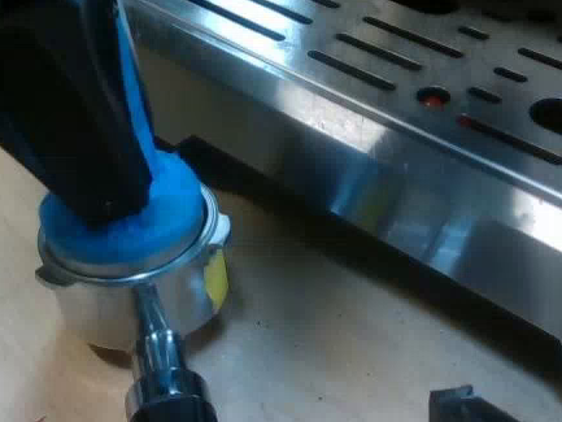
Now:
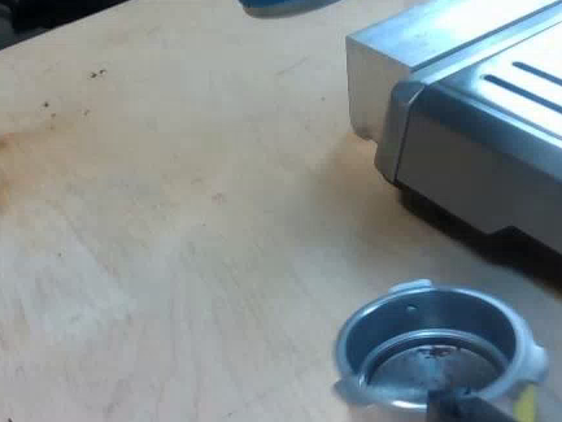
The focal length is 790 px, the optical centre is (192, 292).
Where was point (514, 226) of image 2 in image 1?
[195, 136]
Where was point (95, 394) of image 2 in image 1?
out of view
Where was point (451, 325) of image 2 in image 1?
hidden
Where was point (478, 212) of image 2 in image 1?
[164, 124]
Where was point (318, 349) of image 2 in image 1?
[15, 277]
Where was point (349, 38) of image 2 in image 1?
out of view
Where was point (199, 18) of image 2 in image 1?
out of view
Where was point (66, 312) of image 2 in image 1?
out of view
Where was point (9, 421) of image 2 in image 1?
out of view
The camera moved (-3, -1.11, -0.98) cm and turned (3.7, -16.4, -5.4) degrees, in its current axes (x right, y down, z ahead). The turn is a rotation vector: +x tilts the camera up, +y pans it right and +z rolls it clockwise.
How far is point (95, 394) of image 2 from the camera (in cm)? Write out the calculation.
Same point in image 1: out of view, so can't triangulate
Estimated depth ~ 32.0 cm
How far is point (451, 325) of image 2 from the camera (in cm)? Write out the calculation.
Same point in image 1: hidden, so can't triangulate
Estimated depth ~ 28.0 cm
